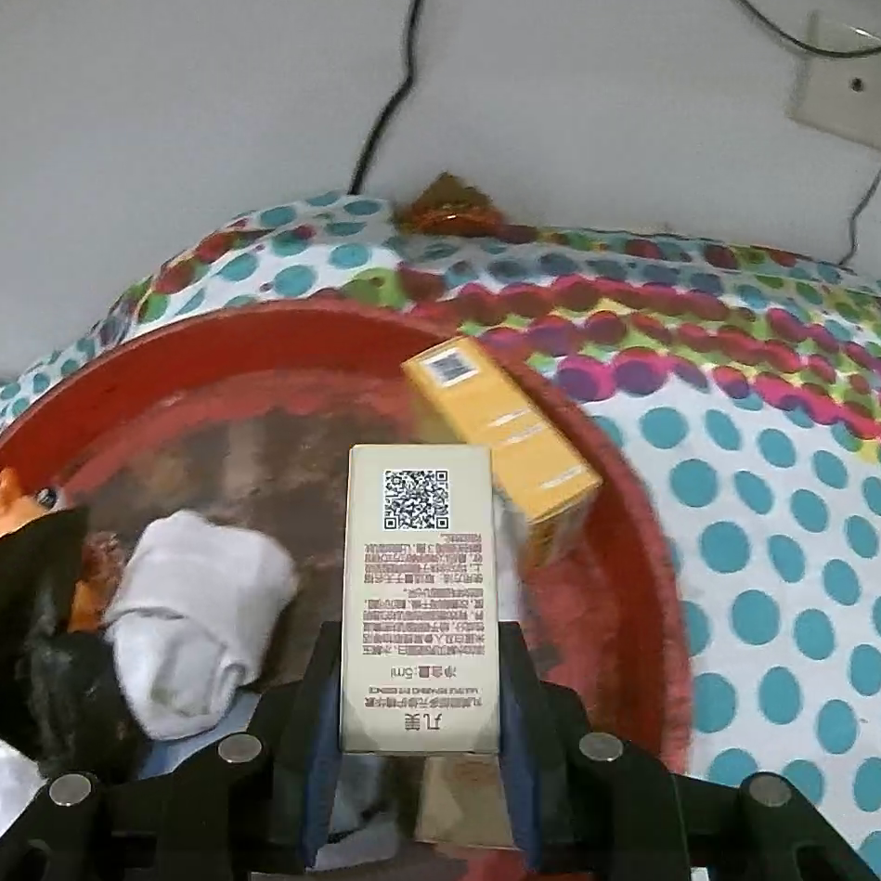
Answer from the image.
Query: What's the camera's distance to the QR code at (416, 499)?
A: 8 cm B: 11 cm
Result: B: 11 cm
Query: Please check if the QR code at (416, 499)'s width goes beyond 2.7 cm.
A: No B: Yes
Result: A: No
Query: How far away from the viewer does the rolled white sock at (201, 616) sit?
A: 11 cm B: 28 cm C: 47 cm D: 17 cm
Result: D: 17 cm
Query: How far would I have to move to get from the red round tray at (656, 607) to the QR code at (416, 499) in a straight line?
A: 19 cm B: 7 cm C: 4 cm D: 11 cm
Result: D: 11 cm
